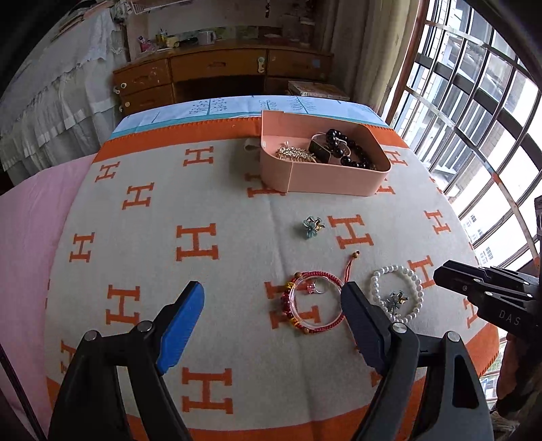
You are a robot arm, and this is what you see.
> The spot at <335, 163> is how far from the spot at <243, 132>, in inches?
6.4 in
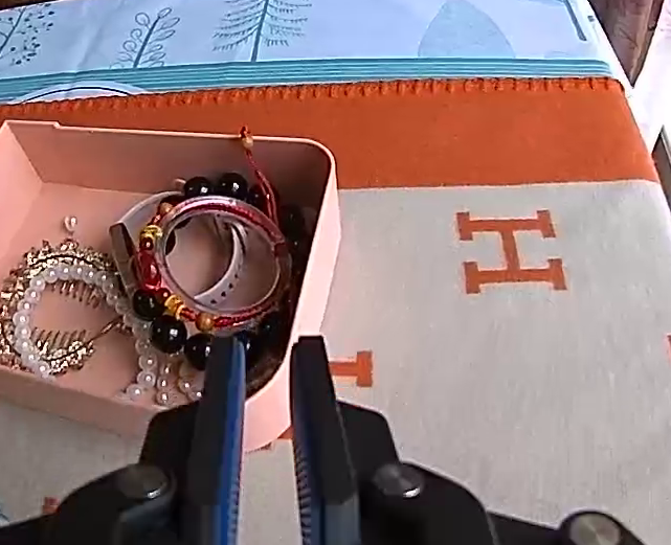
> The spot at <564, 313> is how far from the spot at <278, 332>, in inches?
4.8 in
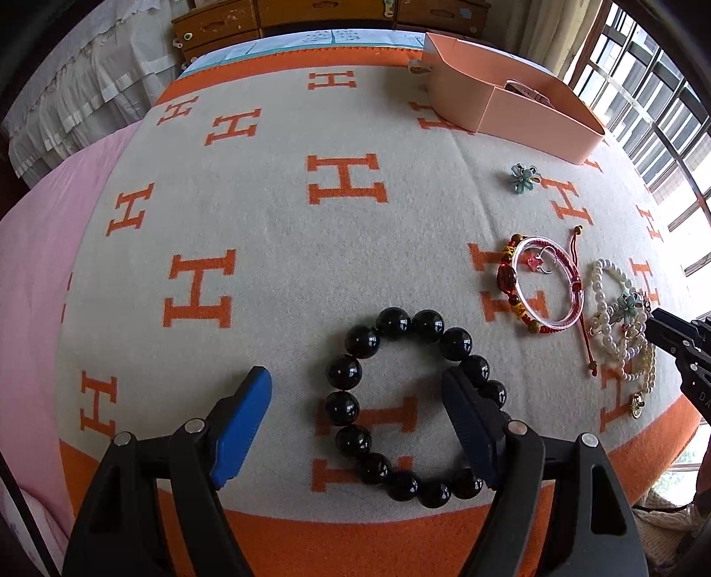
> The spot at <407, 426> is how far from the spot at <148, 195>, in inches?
9.3 in
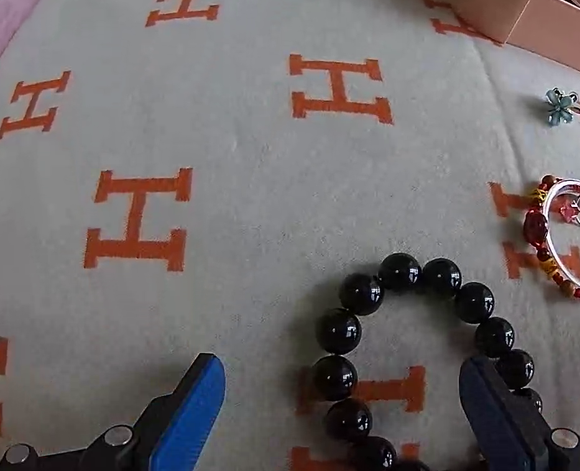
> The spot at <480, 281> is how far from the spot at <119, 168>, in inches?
6.3 in
